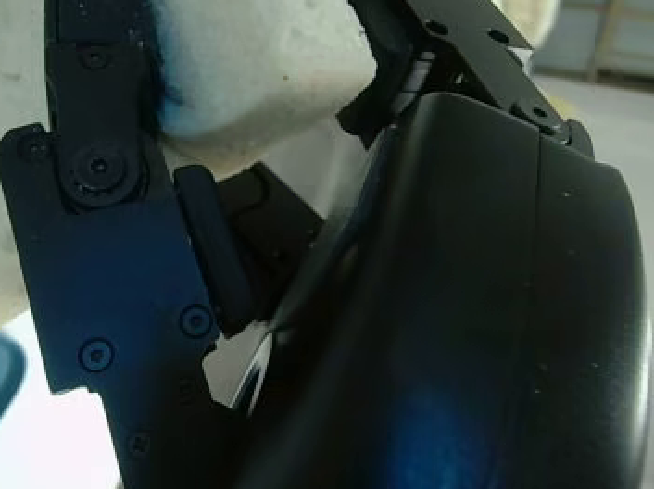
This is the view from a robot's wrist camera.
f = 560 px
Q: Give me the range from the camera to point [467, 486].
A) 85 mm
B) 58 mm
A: B)
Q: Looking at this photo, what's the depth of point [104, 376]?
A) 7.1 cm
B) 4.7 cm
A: A)
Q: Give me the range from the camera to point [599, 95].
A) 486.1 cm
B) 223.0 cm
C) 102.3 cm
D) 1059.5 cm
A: A)
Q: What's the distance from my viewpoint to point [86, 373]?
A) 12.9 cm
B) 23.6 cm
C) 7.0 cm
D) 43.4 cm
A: C)
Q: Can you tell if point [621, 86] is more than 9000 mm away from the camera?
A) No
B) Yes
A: A)
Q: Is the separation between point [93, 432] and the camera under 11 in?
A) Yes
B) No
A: B)
